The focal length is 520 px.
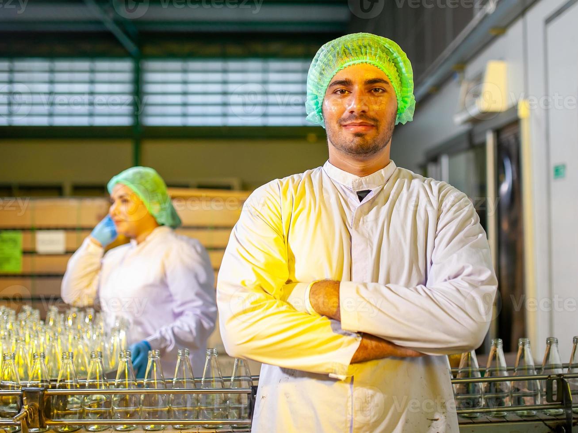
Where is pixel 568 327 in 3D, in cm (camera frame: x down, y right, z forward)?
(60, 152, 287)

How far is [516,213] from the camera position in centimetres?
362

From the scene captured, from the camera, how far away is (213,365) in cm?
160

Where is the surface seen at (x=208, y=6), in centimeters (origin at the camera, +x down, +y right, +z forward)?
(-274, -106, 681)

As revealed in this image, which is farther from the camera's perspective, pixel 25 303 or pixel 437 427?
pixel 25 303

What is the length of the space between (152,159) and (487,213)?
15.0 feet

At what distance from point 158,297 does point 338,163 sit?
4.95 ft

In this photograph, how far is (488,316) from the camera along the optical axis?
1.14 m

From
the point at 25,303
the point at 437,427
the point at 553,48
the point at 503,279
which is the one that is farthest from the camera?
the point at 25,303

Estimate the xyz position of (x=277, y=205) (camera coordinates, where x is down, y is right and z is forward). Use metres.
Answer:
(-0.03, -0.03, 1.34)

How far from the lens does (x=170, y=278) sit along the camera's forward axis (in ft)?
8.48

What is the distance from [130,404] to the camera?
1486 mm

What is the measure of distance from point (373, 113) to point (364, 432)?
0.76 metres

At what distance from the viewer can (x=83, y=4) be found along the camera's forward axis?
647 centimetres

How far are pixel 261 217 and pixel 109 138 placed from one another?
20.5 ft

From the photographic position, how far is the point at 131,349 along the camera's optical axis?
2018 mm

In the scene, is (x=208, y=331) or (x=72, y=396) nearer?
(x=72, y=396)

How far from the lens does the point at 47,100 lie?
22.8ft

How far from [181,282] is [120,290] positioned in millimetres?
331

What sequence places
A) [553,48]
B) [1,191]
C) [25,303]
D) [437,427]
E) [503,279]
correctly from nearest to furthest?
[437,427]
[553,48]
[503,279]
[25,303]
[1,191]

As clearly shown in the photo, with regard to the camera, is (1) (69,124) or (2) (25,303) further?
(1) (69,124)

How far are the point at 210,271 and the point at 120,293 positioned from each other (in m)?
0.46

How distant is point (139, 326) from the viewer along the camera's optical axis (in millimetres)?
2529
